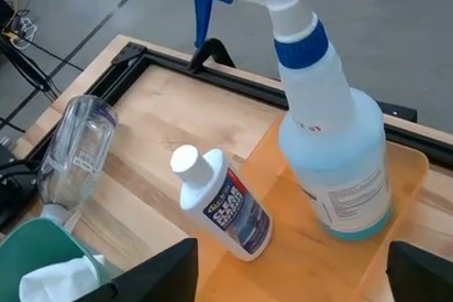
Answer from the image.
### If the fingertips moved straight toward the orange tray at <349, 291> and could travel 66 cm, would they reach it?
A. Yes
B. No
A

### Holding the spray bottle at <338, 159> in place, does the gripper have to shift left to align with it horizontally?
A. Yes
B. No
B

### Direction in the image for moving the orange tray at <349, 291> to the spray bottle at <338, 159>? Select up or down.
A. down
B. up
B

